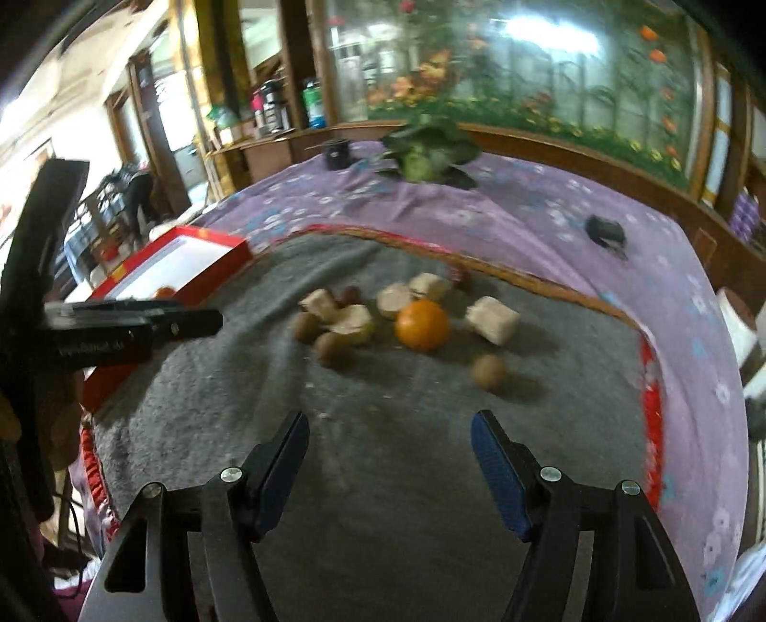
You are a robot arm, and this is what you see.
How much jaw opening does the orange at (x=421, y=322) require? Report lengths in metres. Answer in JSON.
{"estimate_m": 0.035}
